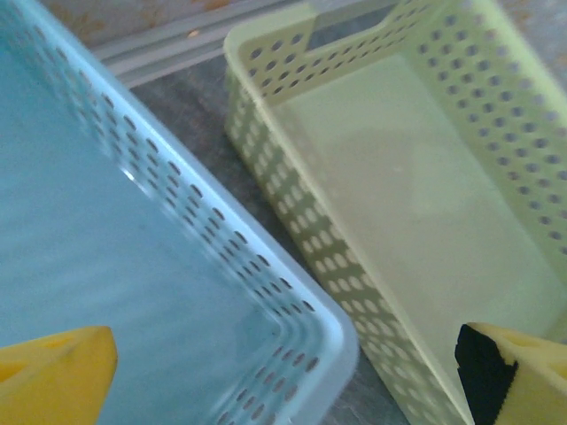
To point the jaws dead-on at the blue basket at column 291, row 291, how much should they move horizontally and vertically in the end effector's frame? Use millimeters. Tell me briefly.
You'd move 4mm right and 32mm down.

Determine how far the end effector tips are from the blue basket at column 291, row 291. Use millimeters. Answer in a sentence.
Right now, the blue basket at column 291, row 291 is 69mm from the gripper tips.

